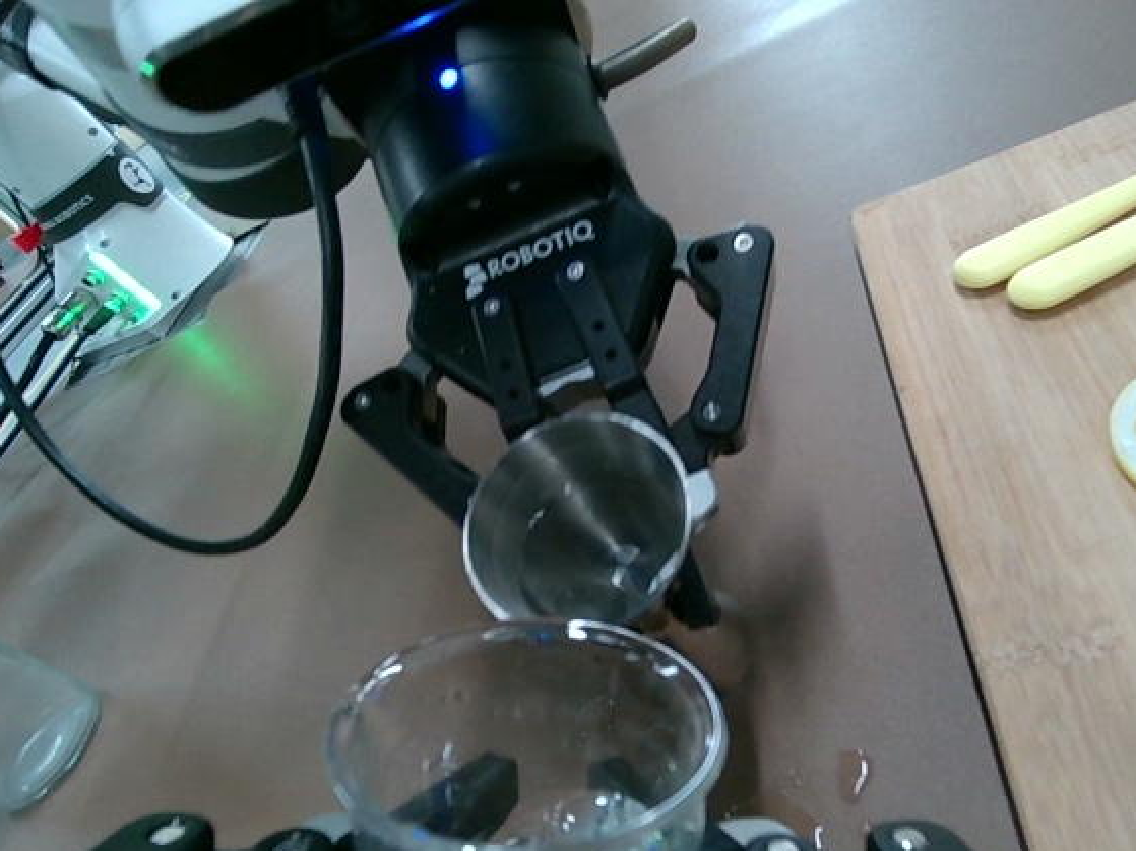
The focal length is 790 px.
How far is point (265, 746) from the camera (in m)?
0.353
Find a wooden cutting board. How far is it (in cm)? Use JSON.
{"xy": [1106, 600], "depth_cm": 20.7}
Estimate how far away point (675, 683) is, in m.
0.128
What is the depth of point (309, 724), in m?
0.347
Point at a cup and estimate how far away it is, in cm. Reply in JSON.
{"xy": [523, 766], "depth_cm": 14.5}
